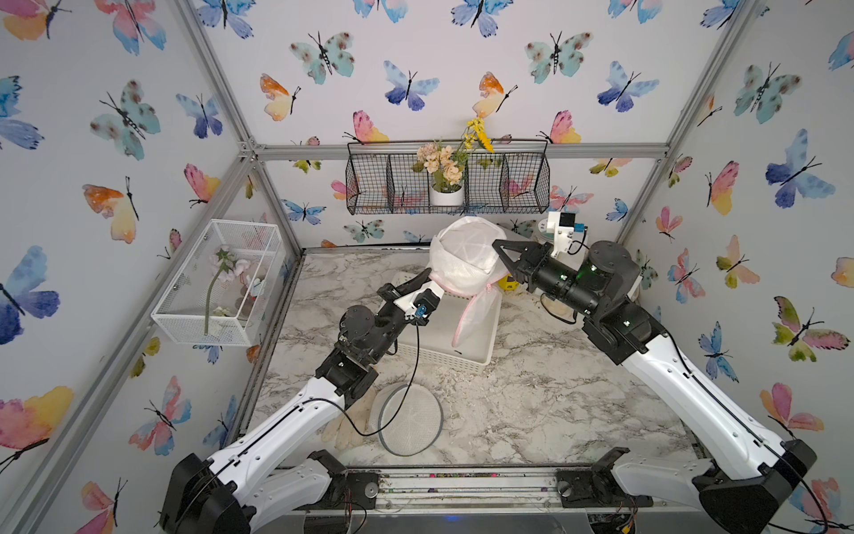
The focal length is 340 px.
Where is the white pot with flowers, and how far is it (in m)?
(443, 165), 0.825 m
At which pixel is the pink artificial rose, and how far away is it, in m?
(225, 267), 0.757 m
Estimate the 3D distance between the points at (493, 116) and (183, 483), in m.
0.974
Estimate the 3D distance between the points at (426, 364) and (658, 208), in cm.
84.9
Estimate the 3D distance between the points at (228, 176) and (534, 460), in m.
1.040
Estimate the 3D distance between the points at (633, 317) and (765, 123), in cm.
57.6
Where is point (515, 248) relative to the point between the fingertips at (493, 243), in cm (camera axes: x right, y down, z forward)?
3.6, 1.0, -1.5
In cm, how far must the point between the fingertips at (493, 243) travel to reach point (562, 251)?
12.0
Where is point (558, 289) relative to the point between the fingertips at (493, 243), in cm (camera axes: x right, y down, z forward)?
9.3, 8.2, -7.2
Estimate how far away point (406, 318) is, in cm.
61.1
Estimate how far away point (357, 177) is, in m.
0.995
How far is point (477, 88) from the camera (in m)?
0.861
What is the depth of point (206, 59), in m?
0.764
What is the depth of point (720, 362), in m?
0.806
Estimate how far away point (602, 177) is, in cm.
104.7
